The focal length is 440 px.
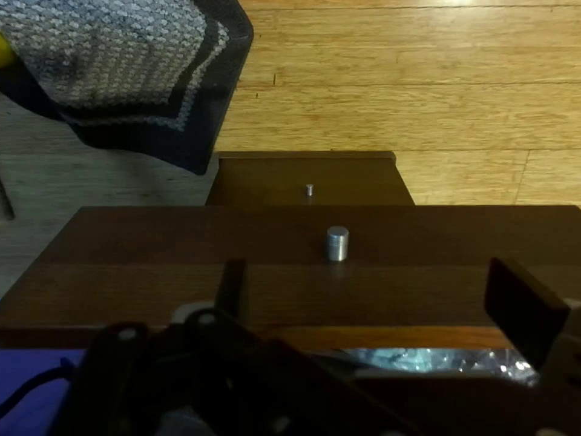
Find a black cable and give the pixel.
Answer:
[16,393]

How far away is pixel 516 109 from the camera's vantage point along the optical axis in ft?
2.74

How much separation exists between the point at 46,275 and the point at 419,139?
755 millimetres

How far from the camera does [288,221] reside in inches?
11.31

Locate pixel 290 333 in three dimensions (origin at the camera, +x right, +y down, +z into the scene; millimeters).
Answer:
(0, 54, 206)

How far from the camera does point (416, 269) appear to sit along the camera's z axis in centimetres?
24.3

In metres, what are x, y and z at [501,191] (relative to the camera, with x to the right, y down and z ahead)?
(0.430, -0.054, 0.914)

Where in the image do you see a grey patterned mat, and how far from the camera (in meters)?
(118,66), 0.746 meters

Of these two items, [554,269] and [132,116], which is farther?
[132,116]

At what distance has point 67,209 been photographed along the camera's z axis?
3.295 feet

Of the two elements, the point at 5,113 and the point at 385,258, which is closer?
the point at 385,258

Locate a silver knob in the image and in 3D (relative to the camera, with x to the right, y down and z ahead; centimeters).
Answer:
[338,243], at (2.6, 1.4, 24.5)

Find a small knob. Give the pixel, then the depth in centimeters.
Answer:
(309, 189), 74.1 centimeters

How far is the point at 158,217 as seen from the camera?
0.959ft

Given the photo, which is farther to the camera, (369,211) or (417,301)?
(369,211)

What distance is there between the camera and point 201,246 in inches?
10.37

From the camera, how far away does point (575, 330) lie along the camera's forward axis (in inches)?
4.31

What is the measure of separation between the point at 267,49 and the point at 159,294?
0.66 metres

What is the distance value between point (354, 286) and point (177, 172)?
779mm

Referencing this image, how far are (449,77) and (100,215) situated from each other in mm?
705

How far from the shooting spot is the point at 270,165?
0.84 meters
